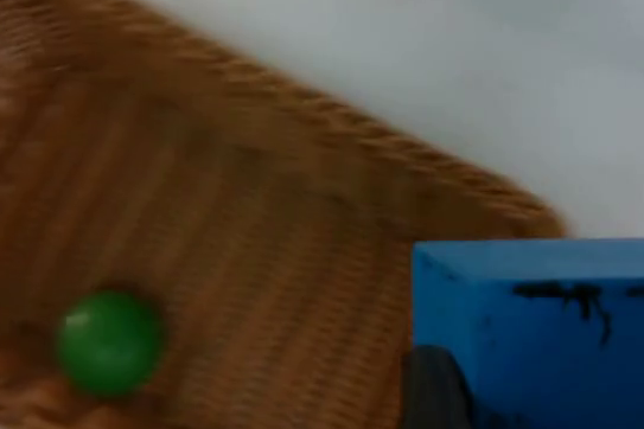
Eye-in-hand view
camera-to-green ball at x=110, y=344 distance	305 mm
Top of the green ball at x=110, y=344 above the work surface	47 mm
